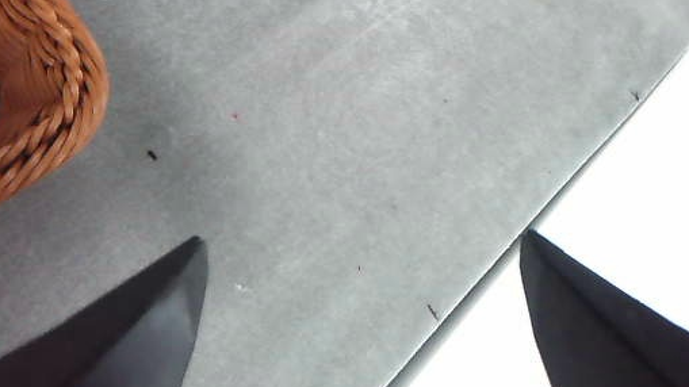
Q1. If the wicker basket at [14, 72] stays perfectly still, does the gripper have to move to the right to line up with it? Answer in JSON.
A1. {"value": false}

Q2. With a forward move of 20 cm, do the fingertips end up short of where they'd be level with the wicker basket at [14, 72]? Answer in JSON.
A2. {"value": false}

